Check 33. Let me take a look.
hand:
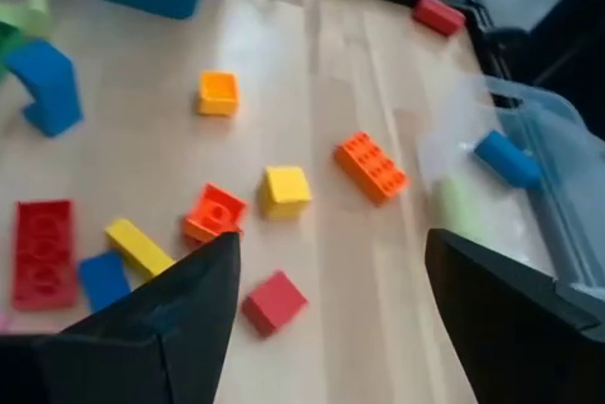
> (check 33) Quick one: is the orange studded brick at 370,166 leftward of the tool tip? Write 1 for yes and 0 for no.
0
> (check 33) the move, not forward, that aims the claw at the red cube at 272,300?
left by 0.025m and down by 0.106m
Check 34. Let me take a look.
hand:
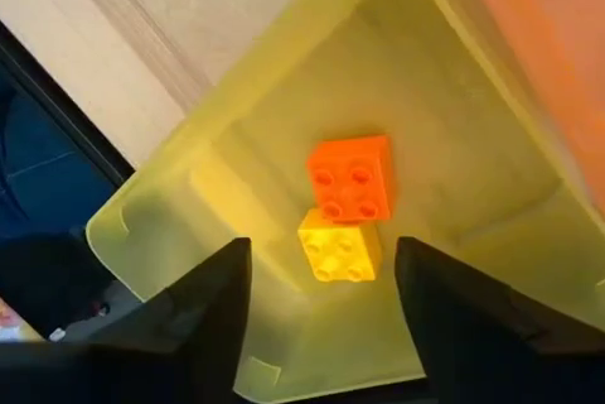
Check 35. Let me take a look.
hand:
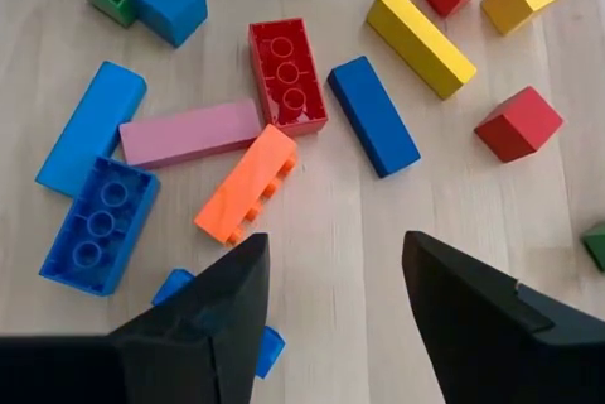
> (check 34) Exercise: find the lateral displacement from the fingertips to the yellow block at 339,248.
right by 0.011m
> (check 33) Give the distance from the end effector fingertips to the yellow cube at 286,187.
0.205m
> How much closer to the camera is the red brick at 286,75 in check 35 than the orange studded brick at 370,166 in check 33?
0.127m
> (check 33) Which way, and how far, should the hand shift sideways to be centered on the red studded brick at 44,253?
left by 0.163m
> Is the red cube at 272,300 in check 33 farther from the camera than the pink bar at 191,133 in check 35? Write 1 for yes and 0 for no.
1
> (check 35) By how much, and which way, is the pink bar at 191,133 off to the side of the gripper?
left by 0.066m
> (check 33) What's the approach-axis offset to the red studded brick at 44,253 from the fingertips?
0.122m
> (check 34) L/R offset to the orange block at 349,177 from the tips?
right by 0.012m
